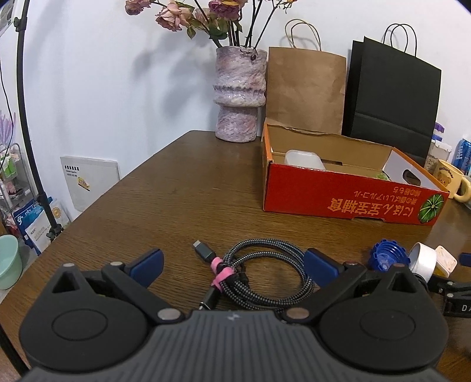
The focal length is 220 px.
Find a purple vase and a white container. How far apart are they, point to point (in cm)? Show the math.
Purple vase: at (238, 94), depth ≈ 46.0 cm
White container: at (303, 159), depth ≈ 35.4 cm
Offset across the image ≈ 19.9 cm
Depth offset = 46.0 − 35.4 = 10.6 cm
Distance = √(offset across the image² + depth offset²) = √(19.9² + 10.6²) = 22.5 cm
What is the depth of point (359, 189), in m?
0.249
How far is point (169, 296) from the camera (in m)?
0.170
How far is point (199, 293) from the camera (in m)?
0.176
